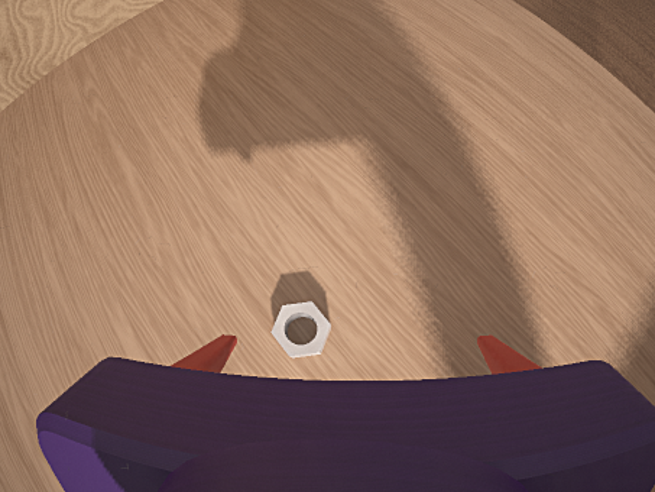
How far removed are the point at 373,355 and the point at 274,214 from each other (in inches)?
4.79

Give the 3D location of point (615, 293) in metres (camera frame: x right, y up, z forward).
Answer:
(0.231, -0.044, 0.241)

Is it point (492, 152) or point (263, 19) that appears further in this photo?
point (263, 19)

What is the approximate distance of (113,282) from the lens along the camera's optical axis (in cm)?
25.7

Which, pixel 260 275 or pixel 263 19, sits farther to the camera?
pixel 263 19

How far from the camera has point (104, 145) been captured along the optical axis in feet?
0.993

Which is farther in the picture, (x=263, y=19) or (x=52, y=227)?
(x=263, y=19)

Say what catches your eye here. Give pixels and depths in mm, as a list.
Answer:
- nut (300, 313): 233 mm

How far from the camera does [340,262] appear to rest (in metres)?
0.260

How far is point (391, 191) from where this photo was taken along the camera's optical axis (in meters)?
0.278

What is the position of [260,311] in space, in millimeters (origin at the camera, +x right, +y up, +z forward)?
(-45, -44, 249)

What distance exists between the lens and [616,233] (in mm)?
259

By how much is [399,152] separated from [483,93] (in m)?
0.115

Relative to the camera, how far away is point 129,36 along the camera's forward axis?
36.1 centimetres

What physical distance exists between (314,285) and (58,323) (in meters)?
0.210

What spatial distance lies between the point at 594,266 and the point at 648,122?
0.748 feet

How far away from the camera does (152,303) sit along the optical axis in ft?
0.825

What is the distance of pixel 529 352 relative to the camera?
231 millimetres
